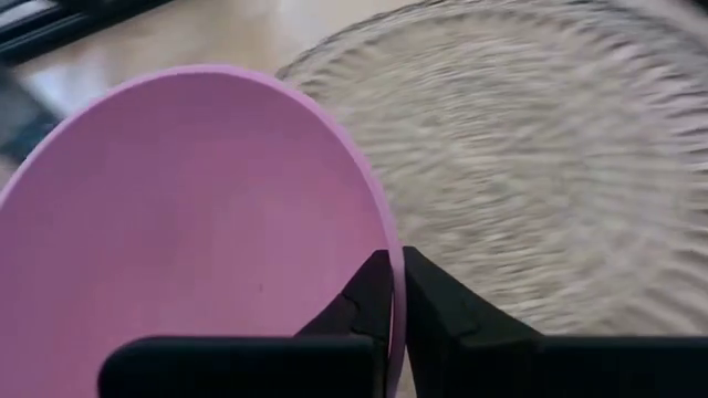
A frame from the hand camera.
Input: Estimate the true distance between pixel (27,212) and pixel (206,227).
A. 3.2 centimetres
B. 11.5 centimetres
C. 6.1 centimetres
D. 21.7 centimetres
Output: C
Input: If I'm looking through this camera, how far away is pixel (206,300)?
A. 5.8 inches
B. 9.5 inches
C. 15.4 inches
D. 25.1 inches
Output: A
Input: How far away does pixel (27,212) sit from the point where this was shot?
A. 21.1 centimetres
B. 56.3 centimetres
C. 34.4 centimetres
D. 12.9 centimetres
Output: D
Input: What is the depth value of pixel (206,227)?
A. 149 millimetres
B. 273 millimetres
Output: A
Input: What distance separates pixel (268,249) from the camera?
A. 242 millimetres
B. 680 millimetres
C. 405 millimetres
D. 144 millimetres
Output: D
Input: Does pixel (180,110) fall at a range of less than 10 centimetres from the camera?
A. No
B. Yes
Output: A
